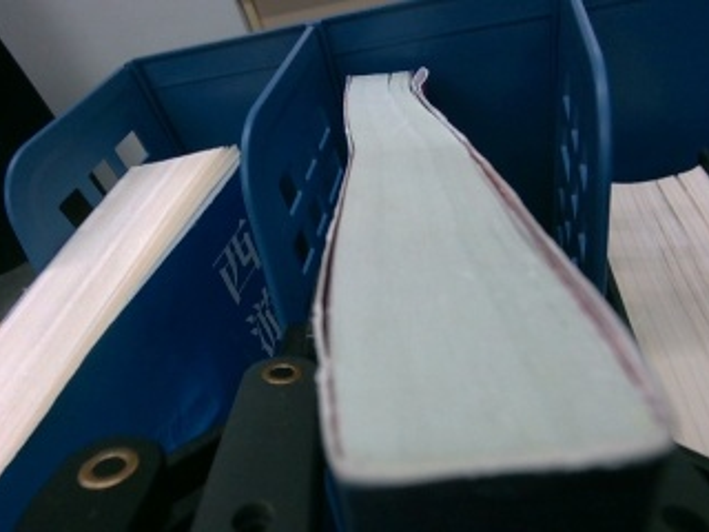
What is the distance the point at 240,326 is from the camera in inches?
7.12

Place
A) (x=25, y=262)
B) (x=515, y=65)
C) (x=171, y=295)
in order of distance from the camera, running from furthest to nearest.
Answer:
1. (x=25, y=262)
2. (x=515, y=65)
3. (x=171, y=295)

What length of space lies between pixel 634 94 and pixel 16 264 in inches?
71.85

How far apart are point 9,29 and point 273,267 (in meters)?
1.653

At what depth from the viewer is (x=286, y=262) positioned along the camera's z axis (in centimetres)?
14.0

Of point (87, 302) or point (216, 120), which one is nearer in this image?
point (87, 302)

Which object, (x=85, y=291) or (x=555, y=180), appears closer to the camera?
(x=85, y=291)

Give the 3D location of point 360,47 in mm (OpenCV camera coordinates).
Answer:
(2, -79, 174)

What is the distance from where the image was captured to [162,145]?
21.1cm

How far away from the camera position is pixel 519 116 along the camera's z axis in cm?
17.9

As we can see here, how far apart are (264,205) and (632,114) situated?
133 millimetres

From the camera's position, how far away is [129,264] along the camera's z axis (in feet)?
0.471

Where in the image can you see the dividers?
(289, 142)

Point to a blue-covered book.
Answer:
(56, 366)

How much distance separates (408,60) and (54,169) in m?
0.128

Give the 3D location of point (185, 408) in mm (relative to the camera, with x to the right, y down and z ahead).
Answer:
(-54, 45, 152)

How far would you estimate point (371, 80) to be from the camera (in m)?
0.175

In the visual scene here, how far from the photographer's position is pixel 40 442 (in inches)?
4.22

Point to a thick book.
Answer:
(464,309)

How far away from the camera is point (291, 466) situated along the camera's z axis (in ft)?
0.194
